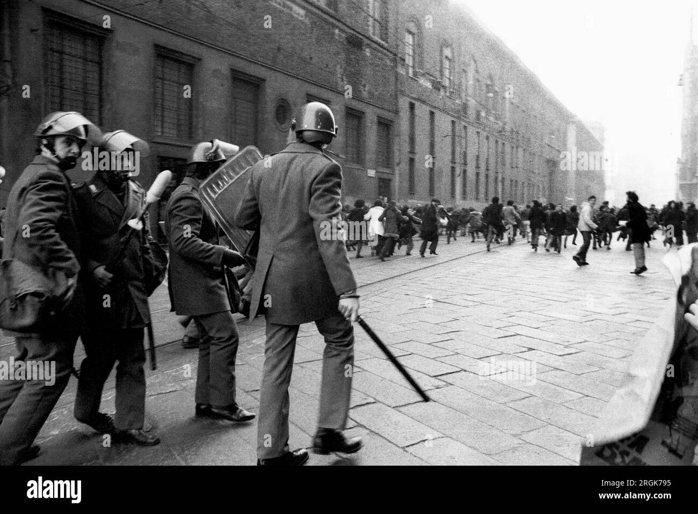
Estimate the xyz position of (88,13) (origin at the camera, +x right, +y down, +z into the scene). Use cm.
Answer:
(-459, -430, 951)

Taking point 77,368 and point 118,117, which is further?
point 118,117

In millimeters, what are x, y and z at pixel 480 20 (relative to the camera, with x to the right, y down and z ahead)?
(7126, -12823, 29281)

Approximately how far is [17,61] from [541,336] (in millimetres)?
8683

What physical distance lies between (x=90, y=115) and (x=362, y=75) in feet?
35.9

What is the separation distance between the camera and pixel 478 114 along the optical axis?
102 ft

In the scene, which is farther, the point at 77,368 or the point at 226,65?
the point at 226,65

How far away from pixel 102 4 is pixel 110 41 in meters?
0.62

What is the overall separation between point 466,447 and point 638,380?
139 centimetres

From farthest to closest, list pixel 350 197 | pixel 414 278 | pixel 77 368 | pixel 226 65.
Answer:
pixel 350 197 > pixel 226 65 > pixel 414 278 > pixel 77 368

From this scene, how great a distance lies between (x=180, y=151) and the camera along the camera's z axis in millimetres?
11516

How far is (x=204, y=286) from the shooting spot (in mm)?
2943

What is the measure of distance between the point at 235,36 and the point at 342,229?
11846 mm

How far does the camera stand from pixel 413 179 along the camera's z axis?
23.3 m

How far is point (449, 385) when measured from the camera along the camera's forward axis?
350 centimetres

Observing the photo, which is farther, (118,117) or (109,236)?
(118,117)

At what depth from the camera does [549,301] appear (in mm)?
6602

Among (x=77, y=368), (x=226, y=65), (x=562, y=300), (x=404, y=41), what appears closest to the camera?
(x=77, y=368)

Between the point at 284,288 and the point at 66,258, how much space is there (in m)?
0.92

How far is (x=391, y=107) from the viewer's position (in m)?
20.8

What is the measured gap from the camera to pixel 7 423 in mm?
2285

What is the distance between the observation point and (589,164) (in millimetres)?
65188

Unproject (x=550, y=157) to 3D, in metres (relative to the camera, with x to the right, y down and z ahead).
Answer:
(19.21, -9.47, 51.41)
